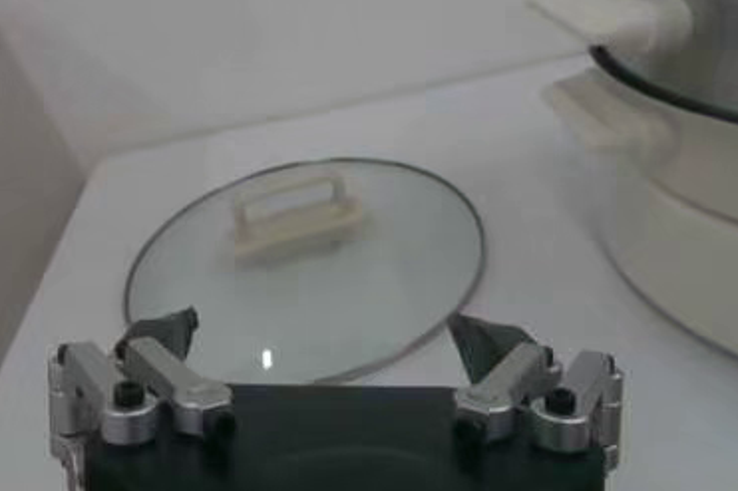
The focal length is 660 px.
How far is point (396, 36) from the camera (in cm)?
71.2
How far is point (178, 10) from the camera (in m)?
0.687
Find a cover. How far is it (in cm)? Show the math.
Location: (303, 263)
Opposite edges: (130, 270), (484, 270)
Apparent size = 484 − 130 = 354 px
Physical size ≈ 27.9 cm
Depth = focal length × physical size / apparent size = 660 × 27.9 / 354 = 52.0 cm
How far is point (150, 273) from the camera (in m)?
0.528
